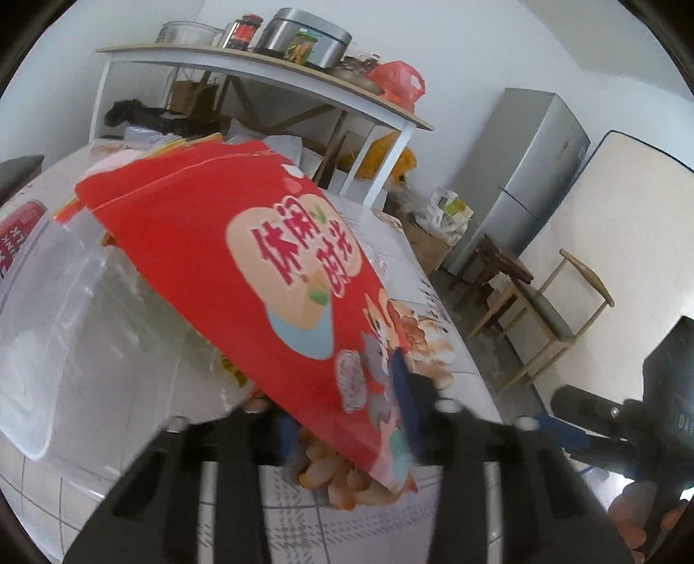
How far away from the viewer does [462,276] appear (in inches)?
65.59

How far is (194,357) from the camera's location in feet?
0.441

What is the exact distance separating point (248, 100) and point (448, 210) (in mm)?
1569

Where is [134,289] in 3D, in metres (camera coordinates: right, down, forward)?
(-0.148, -0.001, 0.143)

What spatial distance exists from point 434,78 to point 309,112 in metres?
1.028

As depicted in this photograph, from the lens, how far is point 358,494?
4.41 inches

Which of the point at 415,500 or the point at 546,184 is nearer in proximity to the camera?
the point at 415,500

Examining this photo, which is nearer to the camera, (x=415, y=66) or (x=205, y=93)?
(x=205, y=93)

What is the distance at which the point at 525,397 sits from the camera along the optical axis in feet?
3.803

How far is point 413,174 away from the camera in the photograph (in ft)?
6.316

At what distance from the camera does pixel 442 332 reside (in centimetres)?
27.9

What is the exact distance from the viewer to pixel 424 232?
1.412 metres

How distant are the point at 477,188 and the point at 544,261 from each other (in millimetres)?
709

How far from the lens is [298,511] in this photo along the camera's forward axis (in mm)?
94

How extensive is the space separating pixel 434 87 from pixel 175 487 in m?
2.254

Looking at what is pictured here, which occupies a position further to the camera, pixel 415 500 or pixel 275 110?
pixel 275 110

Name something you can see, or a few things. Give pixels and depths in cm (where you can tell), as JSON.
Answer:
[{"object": "wooden chair", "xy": [554, 312]}, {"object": "white shelf", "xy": [269, 73], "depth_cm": 52.0}, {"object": "red snack bag", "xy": [269, 278]}, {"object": "fridge", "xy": [520, 174], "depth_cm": 136.9}, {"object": "clear plastic bag", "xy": [73, 346]}]

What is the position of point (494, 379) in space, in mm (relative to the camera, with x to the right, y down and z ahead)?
(759, 453, 1154)
